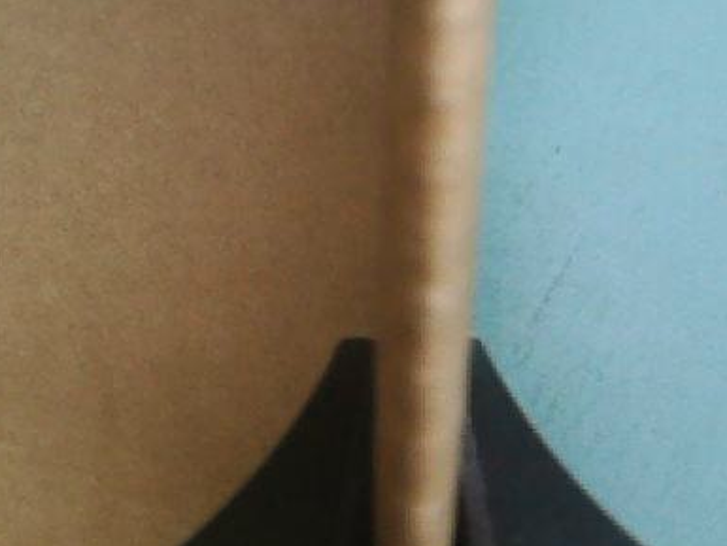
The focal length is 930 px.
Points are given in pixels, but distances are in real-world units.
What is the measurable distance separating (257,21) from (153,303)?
0.180 feet

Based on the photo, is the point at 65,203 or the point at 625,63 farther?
the point at 625,63

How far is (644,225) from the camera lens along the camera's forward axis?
31.0cm

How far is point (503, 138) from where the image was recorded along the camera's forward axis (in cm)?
31.9

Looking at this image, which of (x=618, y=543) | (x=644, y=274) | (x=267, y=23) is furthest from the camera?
(x=644, y=274)

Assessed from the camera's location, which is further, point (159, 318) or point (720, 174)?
point (720, 174)

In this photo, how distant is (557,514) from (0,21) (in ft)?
0.419

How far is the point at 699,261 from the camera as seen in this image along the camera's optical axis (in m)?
0.307

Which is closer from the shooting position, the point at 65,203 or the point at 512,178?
the point at 65,203

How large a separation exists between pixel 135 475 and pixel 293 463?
106 millimetres

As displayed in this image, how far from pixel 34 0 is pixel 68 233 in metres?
0.041

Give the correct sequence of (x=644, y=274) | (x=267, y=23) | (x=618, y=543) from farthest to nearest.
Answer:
1. (x=644, y=274)
2. (x=267, y=23)
3. (x=618, y=543)

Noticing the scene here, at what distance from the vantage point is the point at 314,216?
165 mm

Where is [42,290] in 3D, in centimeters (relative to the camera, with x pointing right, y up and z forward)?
(-5.8, -0.3, 17.4)

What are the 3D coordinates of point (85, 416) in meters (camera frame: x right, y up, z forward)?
(-0.052, -0.026, 0.183)

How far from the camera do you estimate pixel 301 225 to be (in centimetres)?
16.6

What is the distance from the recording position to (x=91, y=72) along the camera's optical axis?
0.528 feet

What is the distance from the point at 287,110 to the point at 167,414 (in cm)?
6.3

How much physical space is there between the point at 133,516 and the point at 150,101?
0.083 meters

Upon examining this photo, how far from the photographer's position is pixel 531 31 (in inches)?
12.69

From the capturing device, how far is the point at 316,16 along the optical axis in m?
0.154

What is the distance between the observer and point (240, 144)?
162 millimetres

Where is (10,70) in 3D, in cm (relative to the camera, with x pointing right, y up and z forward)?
(-6.1, 3.5, 16.2)
